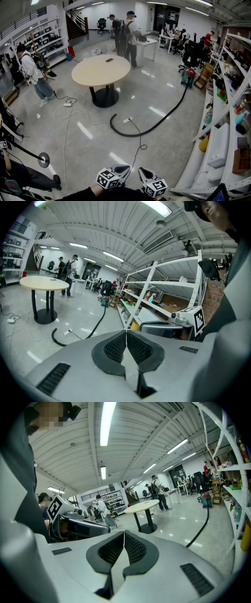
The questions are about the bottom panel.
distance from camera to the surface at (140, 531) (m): 1.66
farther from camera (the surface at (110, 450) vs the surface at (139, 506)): surface at (110, 450)
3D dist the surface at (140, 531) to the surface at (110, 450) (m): 2.98
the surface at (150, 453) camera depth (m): 2.49
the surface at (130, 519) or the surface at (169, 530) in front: surface at (169, 530)
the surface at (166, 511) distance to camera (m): 2.26
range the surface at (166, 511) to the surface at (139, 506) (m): 1.62
